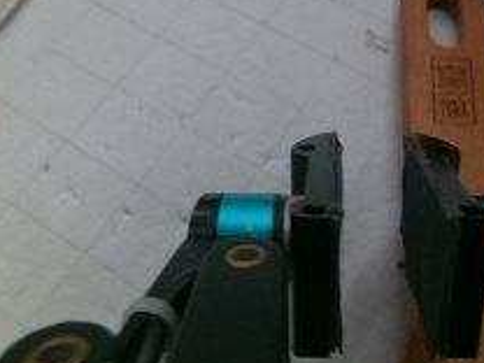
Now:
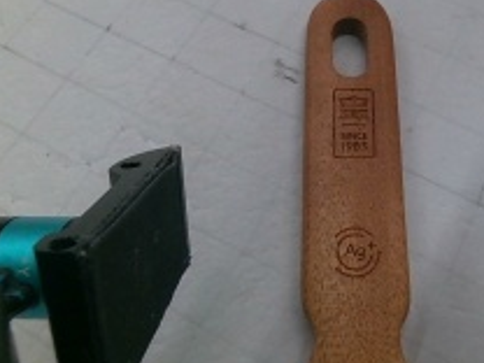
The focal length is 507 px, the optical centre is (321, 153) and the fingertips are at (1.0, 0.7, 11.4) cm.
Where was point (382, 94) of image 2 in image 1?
[480, 65]
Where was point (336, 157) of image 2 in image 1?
[436, 122]
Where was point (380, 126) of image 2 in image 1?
[479, 95]
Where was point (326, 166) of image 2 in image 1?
[428, 130]
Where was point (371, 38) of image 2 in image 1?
[466, 11]
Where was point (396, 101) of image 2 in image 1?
out of view
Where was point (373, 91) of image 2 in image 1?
[471, 62]
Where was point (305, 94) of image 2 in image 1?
[401, 62]
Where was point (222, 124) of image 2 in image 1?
[315, 88]
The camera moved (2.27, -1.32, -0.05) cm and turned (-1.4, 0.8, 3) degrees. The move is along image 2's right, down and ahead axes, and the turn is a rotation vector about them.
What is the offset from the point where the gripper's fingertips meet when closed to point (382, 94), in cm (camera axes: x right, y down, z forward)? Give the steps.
Same point in image 1: (480, 65)
Lens distortion: small
Corrected for the turn = (480, 65) rotated by (1.4, -0.8, -3) degrees = (468, 45)
Parallax in x = 468 - 382 = 86 px
Pixels from centre = 468 - 321 = 147 px
Depth = (focal length · move right - pixels from centre · move ahead) / parallax = (507 · 2.27 - 147 · (-0.05)) / 86 = (1150.89 - (-7.35)) / 86 = 1158.24 / 86 = 13.5 cm
Right of the camera = (x - centre x) · depth / focal length = (382 - 321) · 13.5 / 507 = 1.6 cm
Down from the camera = (y - centre y) · depth / focal length = (94 - 153) · 13.5 / 507 = -1.6 cm
From the fingertips = (right, down, depth) - fingertips = (1.6, -1.6, 13.5) - (1.0, 0.7, 11.4) = (0.6, -2.3, 2.1) cm
Between the fingers? no
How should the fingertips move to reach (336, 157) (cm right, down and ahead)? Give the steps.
Same point in image 1: (436, 122)
Lens distortion: small
Corrected for the turn = (436, 122) rotated by (1.4, -0.8, -3) degrees = (427, 104)
Parallax in x = 427 - 336 = 91 px
Pixels from centre = 427 - 321 = 106 px
Depth = (focal length · move right - pixels from centre · move ahead) / parallax = (507 · 2.27 - 106 · (-0.05)) / 91 = (1150.89 - (-5.3)) / 91 = 1156.19 / 91 = 12.7 cm
Right of the camera = (x - centre x) · depth / focal length = (336 - 321) · 12.7 / 507 = 0.4 cm
Down from the camera = (y - centre y) · depth / focal length = (157 - 153) · 12.7 / 507 = 0.1 cm
From the fingertips = (right, down, depth) - fingertips = (0.4, 0.1, 12.7) - (1.0, 0.7, 11.4) = (-0.6, -0.6, 1.3) cm
Between the fingers? maybe
